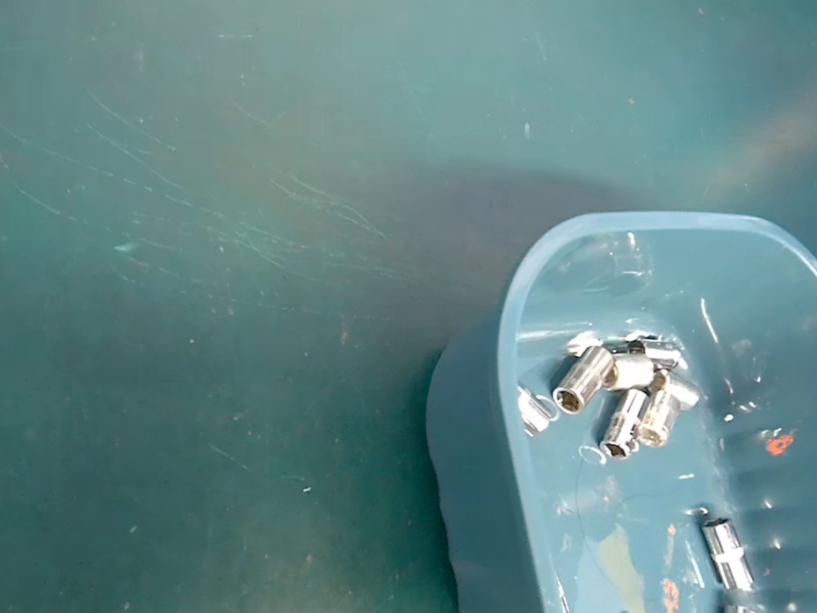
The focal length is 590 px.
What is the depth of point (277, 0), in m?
0.20
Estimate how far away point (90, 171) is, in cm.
16.6
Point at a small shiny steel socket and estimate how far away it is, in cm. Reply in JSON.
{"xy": [589, 375], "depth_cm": 21.6}
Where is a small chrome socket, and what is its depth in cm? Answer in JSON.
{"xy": [618, 444], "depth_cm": 21.8}
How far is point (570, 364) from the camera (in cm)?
22.3
